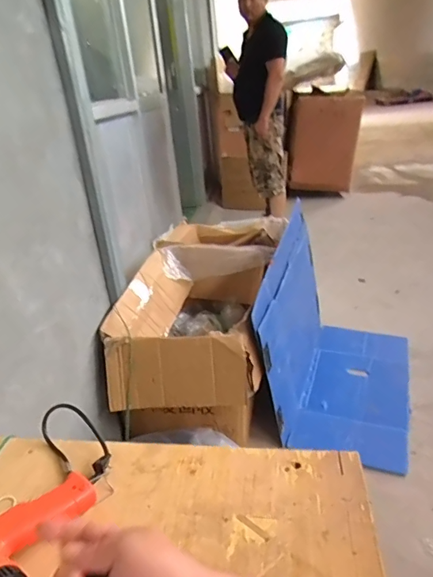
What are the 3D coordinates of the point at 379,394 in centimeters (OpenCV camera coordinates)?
(62.7, 40.9, 172.8)

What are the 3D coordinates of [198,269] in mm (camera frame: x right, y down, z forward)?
(-75, -77, 1856)

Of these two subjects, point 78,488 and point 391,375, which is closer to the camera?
point 78,488

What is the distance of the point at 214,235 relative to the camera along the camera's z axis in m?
2.27

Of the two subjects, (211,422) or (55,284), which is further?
(211,422)

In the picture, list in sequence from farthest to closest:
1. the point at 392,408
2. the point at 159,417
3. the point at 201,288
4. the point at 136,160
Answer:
the point at 136,160, the point at 201,288, the point at 392,408, the point at 159,417

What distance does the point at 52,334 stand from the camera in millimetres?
1122

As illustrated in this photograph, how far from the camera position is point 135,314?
1.51 m

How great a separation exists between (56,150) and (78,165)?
10.9 cm

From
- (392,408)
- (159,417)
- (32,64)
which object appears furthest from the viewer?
(392,408)

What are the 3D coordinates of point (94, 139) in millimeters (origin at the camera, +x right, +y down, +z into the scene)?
(-373, -454, 1368)

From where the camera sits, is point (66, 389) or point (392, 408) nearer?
point (66, 389)

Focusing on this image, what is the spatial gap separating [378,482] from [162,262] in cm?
106.3

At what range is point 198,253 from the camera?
6.004 feet

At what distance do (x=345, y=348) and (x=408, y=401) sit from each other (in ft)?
1.18

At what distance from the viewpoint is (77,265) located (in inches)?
50.83

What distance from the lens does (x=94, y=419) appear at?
4.249 ft

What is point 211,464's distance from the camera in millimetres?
620

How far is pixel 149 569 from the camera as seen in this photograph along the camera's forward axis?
1.137ft

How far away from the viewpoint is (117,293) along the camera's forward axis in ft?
4.88

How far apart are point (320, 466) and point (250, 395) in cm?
74.2

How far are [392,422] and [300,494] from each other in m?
1.17

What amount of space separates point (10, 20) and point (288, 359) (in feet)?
4.14
